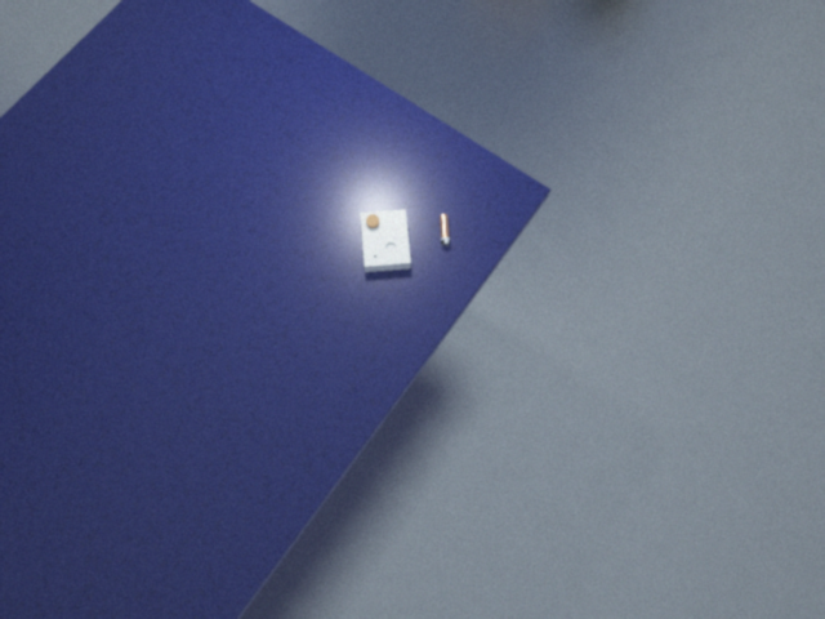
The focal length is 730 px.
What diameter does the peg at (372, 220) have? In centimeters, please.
2 centimeters
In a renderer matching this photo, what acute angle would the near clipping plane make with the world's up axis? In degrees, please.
72 degrees
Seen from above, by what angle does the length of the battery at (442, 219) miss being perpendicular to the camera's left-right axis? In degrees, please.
5 degrees
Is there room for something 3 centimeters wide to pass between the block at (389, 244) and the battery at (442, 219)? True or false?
True
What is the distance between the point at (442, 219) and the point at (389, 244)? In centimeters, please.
9 centimeters
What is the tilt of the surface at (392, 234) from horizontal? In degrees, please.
0 degrees
